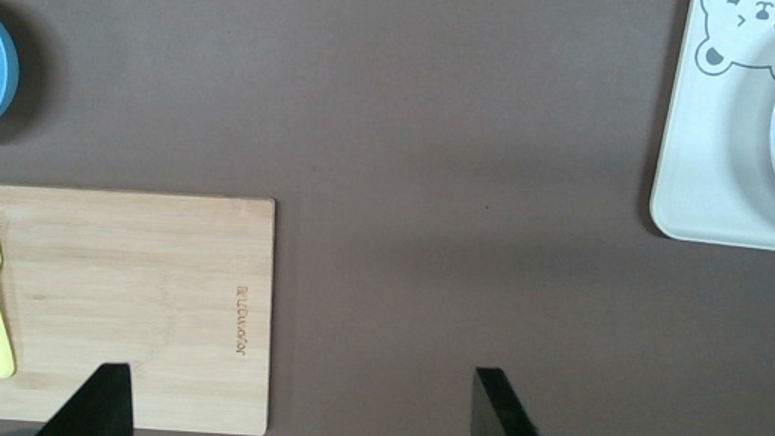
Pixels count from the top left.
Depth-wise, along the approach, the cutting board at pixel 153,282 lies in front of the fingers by 38.4 centimetres.
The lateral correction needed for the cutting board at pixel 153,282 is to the left.
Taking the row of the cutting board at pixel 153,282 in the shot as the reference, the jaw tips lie below it.
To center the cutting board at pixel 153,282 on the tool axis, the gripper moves 16.9 centimetres left and 6.9 centimetres down.
